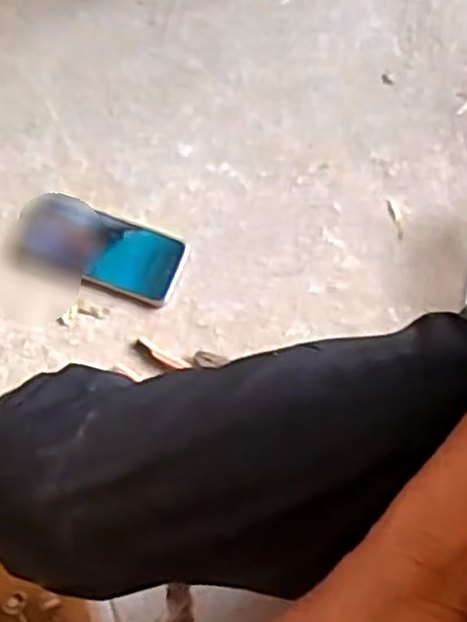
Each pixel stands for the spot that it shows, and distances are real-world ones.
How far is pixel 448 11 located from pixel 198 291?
0.439 meters

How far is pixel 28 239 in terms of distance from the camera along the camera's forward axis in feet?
2.562

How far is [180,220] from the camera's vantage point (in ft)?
2.756

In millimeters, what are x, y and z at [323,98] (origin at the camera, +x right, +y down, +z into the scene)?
(96, -228, 897)

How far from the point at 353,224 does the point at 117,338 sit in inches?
10.58

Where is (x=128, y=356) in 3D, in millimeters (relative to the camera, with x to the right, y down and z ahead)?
(-104, 46, 781)

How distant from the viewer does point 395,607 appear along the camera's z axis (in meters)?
0.304

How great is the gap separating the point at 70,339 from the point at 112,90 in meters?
0.292

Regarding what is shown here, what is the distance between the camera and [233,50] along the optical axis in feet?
2.994

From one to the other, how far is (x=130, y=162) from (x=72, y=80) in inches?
4.83

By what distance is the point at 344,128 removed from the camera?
883mm

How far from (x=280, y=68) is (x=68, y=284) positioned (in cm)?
34.0

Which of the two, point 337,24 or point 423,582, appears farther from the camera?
point 337,24

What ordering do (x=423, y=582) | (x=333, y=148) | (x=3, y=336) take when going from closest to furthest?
(x=423, y=582) → (x=3, y=336) → (x=333, y=148)

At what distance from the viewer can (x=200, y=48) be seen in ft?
3.001

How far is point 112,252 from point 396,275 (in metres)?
0.285

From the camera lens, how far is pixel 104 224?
2.656 feet

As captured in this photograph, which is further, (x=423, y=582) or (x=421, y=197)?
(x=421, y=197)

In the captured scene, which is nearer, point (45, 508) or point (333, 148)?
point (45, 508)

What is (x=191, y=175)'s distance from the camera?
0.858 meters

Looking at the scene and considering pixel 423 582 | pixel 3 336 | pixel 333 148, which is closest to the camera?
pixel 423 582

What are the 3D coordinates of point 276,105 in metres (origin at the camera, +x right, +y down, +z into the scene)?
(0.045, -0.220, 0.890)

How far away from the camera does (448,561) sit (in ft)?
1.010
